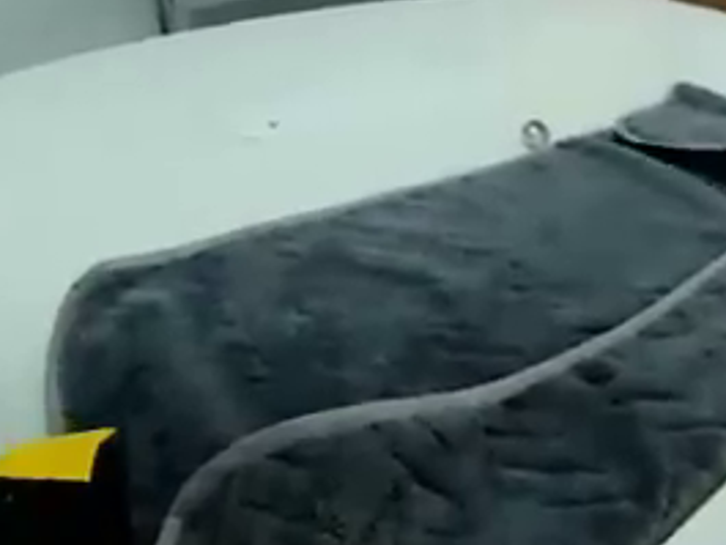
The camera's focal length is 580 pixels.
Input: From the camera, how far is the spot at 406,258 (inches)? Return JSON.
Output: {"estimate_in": 12}
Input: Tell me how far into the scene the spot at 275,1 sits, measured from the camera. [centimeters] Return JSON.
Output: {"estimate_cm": 239}
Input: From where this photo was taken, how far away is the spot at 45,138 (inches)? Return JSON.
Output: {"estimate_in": 21}
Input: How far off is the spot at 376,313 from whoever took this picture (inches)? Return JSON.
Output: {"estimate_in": 10}
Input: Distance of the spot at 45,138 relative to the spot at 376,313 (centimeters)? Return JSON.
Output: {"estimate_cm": 45}
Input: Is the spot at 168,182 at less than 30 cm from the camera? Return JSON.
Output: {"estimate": false}
